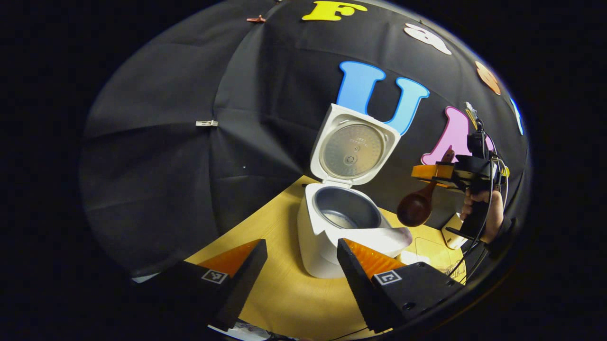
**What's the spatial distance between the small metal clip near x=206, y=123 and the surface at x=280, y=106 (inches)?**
Approximately 12.8 in.

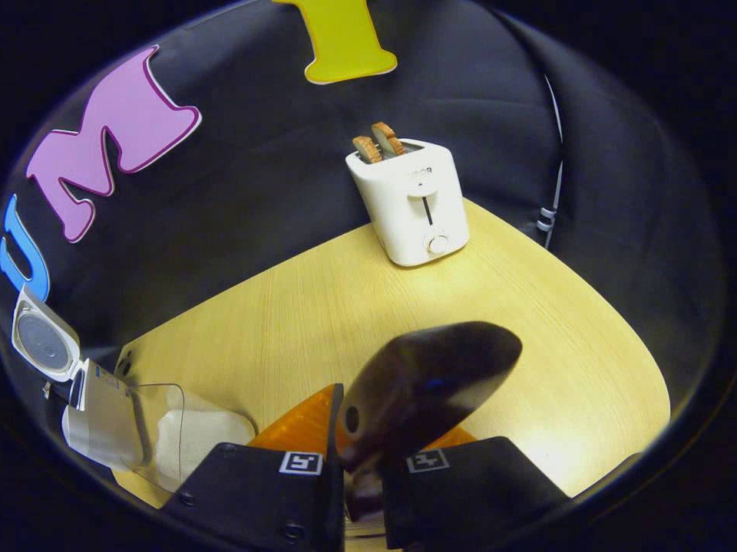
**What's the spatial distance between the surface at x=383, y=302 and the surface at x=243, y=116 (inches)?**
Approximately 14.8 in.

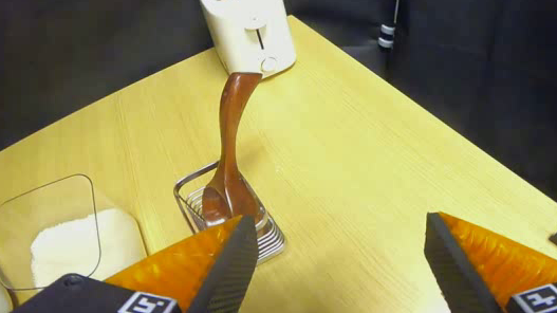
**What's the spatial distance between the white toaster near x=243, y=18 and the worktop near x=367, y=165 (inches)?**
Approximately 12.1 in.

